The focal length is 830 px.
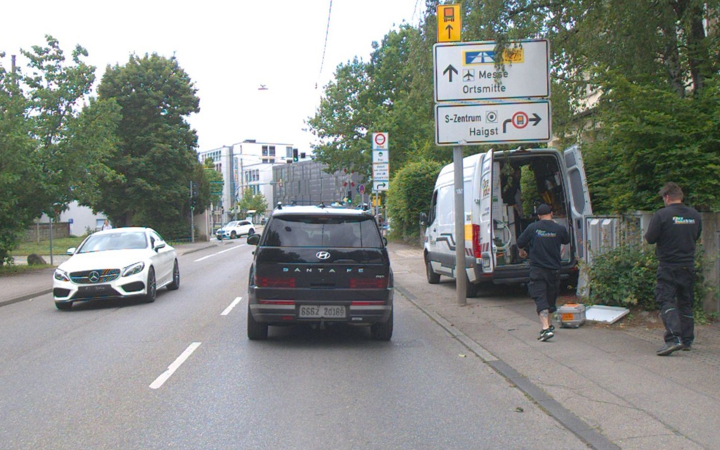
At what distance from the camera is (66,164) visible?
87.2 ft

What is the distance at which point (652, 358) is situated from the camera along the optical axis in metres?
8.75

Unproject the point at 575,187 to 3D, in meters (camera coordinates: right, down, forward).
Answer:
(3.83, -0.64, 14.87)

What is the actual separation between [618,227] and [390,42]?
4309cm

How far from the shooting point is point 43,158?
1038 inches

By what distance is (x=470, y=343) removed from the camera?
414 inches

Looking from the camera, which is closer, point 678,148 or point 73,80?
point 678,148

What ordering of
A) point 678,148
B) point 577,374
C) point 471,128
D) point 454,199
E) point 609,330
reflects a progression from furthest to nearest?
point 454,199 > point 471,128 > point 678,148 > point 609,330 > point 577,374

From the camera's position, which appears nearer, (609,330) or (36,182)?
(609,330)

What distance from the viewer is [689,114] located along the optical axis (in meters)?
11.7

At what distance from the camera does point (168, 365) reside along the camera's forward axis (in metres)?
8.70

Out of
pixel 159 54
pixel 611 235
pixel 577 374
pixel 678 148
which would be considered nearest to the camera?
pixel 577 374

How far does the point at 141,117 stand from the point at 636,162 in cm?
4172

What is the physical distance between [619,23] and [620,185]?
252cm

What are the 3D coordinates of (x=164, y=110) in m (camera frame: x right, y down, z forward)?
(-12.03, -6.75, 50.59)

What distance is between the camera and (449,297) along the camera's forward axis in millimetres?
15944

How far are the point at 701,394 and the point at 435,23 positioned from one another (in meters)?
9.52

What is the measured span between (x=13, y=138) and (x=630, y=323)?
18.3 metres

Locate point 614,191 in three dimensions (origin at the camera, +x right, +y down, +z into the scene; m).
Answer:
(4.02, -0.51, 13.28)

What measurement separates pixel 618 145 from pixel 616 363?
5.74 meters

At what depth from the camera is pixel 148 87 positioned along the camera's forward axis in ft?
164

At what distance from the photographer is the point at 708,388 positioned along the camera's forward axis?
7.32 metres

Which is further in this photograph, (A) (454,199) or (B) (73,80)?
(B) (73,80)
